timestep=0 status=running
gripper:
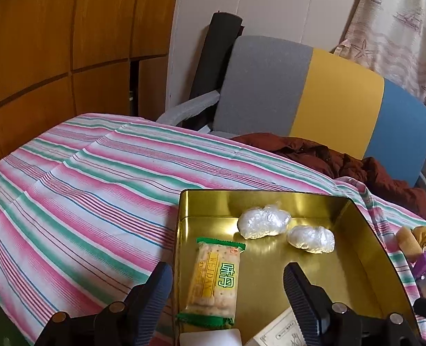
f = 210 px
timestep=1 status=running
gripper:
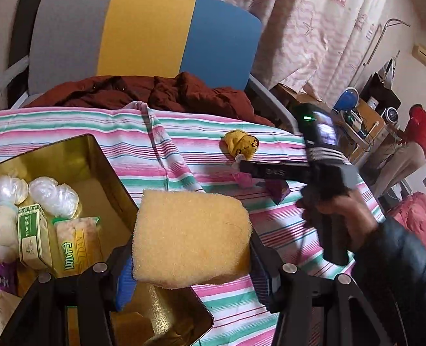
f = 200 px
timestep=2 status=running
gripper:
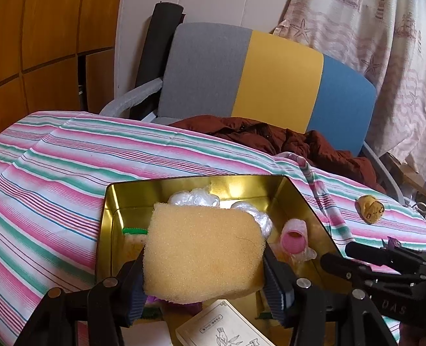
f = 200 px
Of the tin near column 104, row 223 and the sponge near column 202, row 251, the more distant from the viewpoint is the tin.
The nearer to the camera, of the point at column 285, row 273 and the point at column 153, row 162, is the point at column 285, row 273.
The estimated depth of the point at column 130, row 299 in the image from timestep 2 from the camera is 0.06m.
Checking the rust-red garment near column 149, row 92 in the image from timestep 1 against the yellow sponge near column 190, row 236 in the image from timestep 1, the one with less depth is the yellow sponge.
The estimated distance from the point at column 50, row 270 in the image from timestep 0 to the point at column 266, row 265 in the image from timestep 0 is 0.28m.
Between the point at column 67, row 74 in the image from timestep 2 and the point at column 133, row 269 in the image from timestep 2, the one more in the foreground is the point at column 133, row 269 in the image from timestep 2.
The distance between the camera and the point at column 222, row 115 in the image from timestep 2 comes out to 0.94m.
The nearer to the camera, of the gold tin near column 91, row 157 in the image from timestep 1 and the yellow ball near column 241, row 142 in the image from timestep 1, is the gold tin.
